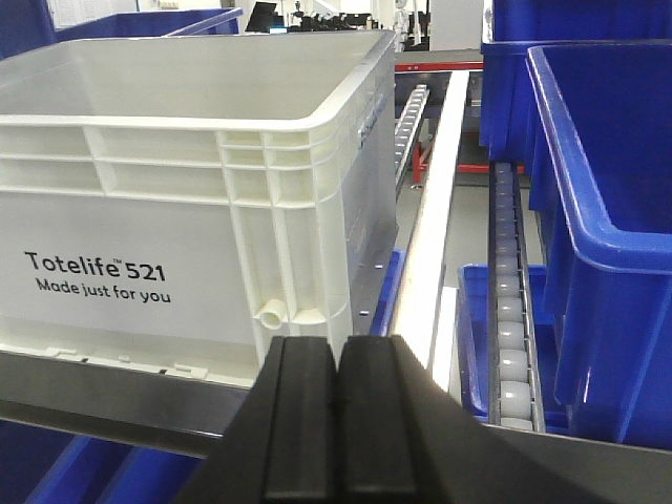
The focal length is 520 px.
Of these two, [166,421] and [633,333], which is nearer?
[633,333]

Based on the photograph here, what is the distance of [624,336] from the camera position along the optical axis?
12.06 inches

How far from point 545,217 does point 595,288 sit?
262 millimetres

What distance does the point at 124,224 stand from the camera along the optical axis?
349 millimetres

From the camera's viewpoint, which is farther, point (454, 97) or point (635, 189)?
point (454, 97)

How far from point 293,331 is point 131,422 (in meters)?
0.19

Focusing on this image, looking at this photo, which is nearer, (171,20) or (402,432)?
(402,432)

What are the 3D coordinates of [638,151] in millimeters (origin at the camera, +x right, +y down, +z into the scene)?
(388, -107, 670)

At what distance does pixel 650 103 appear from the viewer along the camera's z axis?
0.64 metres

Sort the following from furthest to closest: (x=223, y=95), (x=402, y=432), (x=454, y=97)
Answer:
(x=454, y=97)
(x=223, y=95)
(x=402, y=432)

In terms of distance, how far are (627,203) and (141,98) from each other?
595 mm

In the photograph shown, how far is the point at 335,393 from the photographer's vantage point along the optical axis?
0.306 ft

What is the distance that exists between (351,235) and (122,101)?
1.264 ft

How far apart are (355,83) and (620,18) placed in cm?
86.9

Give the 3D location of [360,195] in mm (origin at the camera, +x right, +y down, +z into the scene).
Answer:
(19, -31, 406)

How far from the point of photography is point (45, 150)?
1.064 feet

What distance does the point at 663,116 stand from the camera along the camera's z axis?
2.109 feet

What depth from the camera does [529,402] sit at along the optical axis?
412 mm

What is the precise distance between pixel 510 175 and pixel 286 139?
52.3 cm

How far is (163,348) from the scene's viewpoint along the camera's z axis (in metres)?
0.41

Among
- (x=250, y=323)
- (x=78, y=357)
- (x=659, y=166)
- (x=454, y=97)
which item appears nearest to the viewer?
(x=250, y=323)

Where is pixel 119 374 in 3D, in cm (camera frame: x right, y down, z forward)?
(-17.8, 11.5, 42.8)

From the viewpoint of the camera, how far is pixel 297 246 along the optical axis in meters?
0.32
